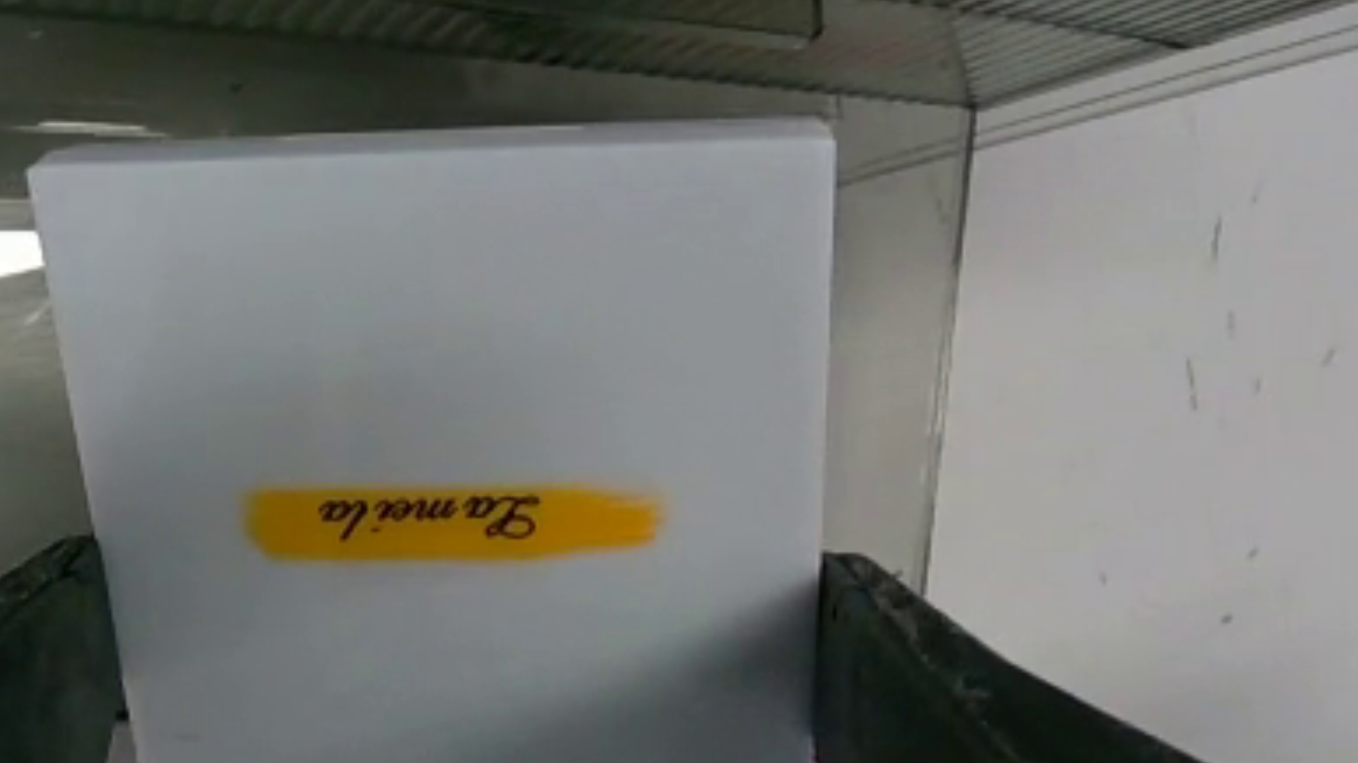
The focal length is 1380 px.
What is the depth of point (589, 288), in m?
0.13
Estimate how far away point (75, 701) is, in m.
0.13
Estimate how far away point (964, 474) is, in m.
0.35
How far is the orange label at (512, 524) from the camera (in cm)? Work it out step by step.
Physical size ≈ 4.1 cm
Edges: (246, 524), (659, 524)
Apparent size = 659 − 246 = 413 px
Depth = focal length × physical size / apparent size = 1380 × 4.1 / 413 = 13.7 cm
